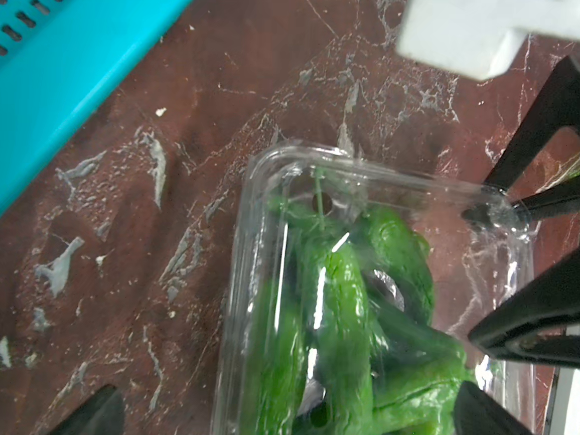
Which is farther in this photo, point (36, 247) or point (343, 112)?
point (343, 112)

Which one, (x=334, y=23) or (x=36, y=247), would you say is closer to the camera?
(x=36, y=247)

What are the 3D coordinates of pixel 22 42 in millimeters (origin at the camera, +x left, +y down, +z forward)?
(127, -78, 156)

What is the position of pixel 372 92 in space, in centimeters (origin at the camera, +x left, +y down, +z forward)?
(-5.3, -7.5, 21.4)

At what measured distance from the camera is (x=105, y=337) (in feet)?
0.522

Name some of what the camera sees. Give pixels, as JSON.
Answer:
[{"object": "peppers", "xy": [348, 324]}]

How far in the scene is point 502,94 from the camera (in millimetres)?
246

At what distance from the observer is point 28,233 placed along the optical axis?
0.503 feet

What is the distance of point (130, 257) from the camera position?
16.5 cm

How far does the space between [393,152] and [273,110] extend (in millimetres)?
81

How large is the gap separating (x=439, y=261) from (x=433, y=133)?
0.079 meters

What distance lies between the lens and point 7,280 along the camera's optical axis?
0.491 ft

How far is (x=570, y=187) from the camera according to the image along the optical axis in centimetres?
15.9

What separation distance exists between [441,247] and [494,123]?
98 millimetres

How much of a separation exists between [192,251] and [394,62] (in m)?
0.170

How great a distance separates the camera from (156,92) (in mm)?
175

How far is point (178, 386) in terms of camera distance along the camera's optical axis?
0.167 meters

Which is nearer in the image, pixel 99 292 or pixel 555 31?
pixel 555 31
